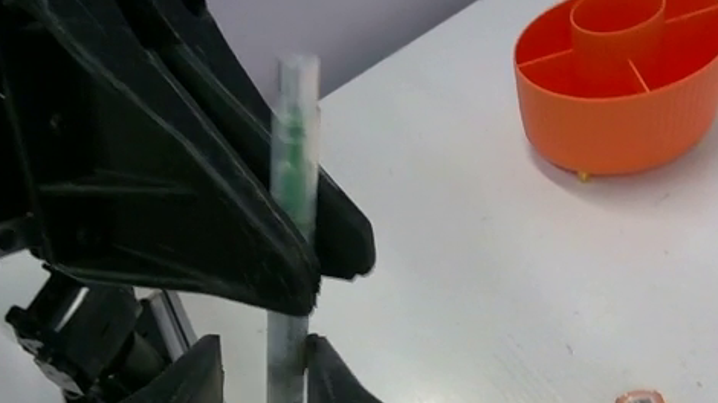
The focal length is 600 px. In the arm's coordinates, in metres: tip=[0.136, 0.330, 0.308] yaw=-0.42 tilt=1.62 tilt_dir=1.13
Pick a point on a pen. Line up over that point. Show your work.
Pen: at (286, 373)
Where the gripper would land: (261, 350)
Gap right in the image ≈ 0.006 m
Gap up in the image ≈ -0.005 m
Image right, in the arm's axes = (cos(yaw), sin(yaw)) = (cos(-0.42), sin(-0.42)) = (0.913, -0.408)
Image up, in the arm's axes = (-sin(yaw), cos(yaw)) = (0.408, 0.913)
Move = gap right × image right + gap up × image up = 0.006 × (0.913, -0.408) + (-0.005) × (0.408, 0.913) = (0.003, -0.007) m
New position = tip + move = (0.136, 0.330) + (0.003, -0.007) = (0.139, 0.323) m
Length of the move = √(0.003² + (-0.007)²) = 0.008 m
Lined up already (within 0.02 m)? 0.008 < 0.02, so yes
